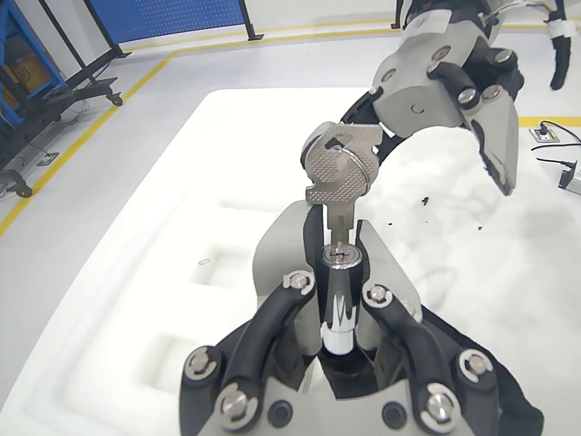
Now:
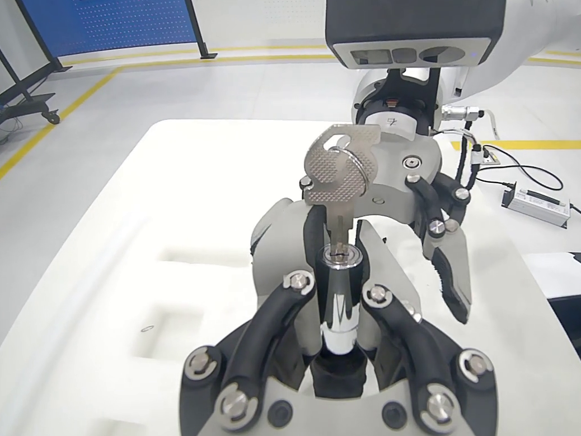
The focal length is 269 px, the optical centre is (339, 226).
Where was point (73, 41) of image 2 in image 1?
[132, 28]
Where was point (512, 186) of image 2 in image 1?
[572, 165]
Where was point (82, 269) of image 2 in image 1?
[149, 215]
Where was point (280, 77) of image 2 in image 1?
[325, 55]
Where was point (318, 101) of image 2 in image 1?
[362, 78]
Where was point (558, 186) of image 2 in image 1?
out of view
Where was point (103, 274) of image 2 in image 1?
[167, 217]
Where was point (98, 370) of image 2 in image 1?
[162, 293]
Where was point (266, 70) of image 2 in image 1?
[311, 49]
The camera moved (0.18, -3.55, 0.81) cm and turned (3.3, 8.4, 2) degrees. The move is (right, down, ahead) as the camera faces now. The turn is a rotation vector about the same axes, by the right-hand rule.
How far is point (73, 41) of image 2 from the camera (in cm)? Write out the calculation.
Match in image 1: (132, 28)
Lens distortion: too large to triangulate
Estimated depth ≈ 242.1 cm
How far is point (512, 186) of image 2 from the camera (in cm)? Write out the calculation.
Match in image 1: (572, 165)
Lens distortion: too large to triangulate
Estimated depth ≈ 129.3 cm
